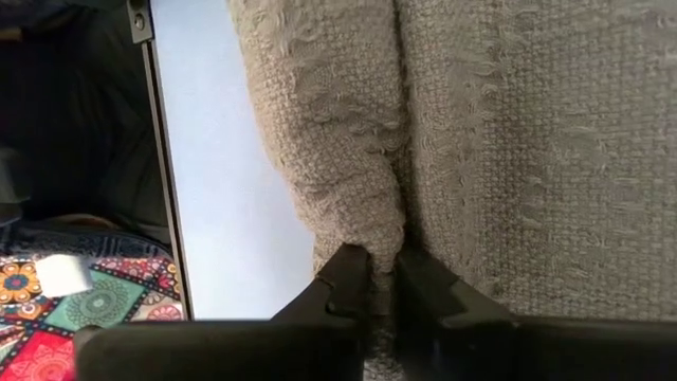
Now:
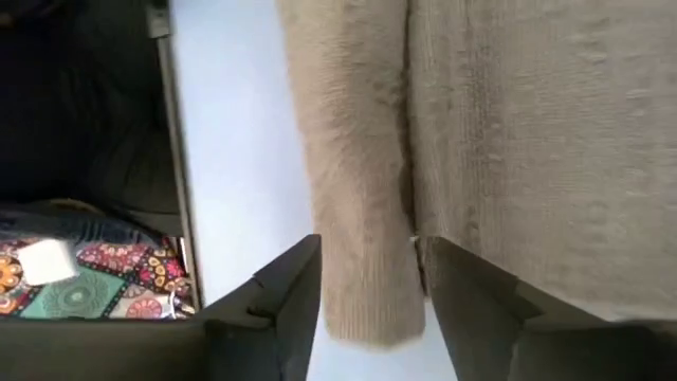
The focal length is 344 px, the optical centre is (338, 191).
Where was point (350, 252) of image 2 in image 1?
hidden
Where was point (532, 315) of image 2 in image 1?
on the gripper
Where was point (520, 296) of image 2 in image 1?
on the gripper
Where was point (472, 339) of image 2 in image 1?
on the gripper
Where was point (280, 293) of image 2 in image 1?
on the gripper
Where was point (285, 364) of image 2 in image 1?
on the gripper
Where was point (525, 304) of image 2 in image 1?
on the gripper
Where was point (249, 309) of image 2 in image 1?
on the gripper
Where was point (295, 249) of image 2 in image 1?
on the gripper
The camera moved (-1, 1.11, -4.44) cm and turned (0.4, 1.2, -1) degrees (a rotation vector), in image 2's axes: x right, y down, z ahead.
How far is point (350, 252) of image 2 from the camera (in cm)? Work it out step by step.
Same point in image 1: hidden, so can't triangulate
Depth by eye ≈ 13.3 cm
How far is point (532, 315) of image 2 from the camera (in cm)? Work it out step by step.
Same point in image 1: it moves with the camera, so can't triangulate
Depth by eye ≈ 6.0 cm
